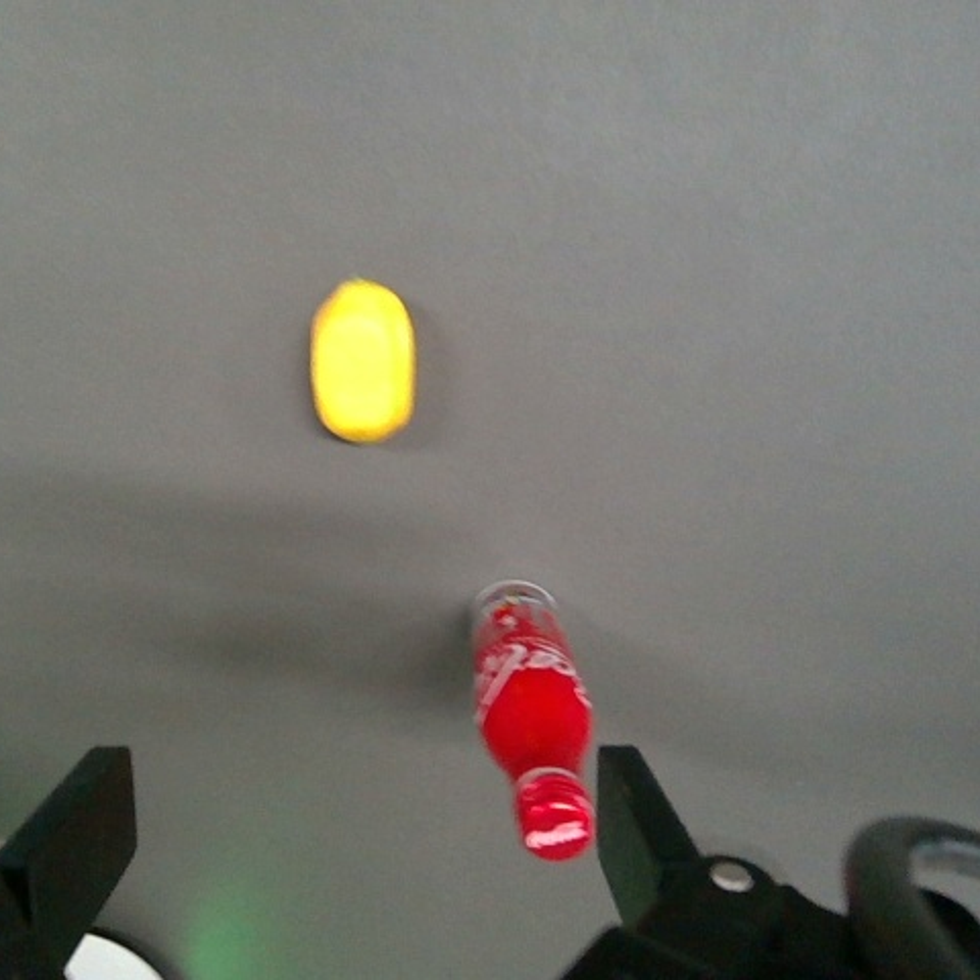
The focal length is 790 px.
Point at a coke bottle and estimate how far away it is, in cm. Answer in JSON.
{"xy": [533, 705], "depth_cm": 32.9}
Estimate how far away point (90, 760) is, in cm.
13.3
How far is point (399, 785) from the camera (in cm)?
49.2
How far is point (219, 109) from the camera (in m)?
0.393
